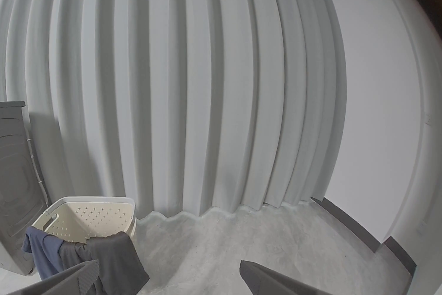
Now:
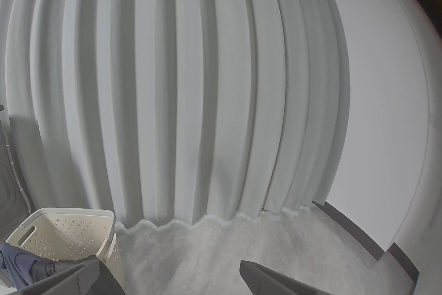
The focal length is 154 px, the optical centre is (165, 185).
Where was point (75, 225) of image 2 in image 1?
[96, 212]
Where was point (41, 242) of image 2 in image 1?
[62, 229]
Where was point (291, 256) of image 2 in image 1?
[291, 245]
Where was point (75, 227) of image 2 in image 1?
[95, 214]
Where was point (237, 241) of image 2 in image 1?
[241, 231]
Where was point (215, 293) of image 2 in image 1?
[223, 275]
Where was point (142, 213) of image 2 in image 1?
[152, 205]
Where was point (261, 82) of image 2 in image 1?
[262, 86]
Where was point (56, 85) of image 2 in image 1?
[75, 85]
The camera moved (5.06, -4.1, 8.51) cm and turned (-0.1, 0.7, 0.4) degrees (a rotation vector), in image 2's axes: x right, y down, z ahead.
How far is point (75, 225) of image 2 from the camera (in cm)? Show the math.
Same point in image 1: (96, 212)
Lens distortion: too large to triangulate
Estimated depth ≈ 58.3 cm
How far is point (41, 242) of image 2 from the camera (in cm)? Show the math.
Same point in image 1: (62, 229)
Lens distortion: too large to triangulate
Estimated depth ≈ 52.2 cm
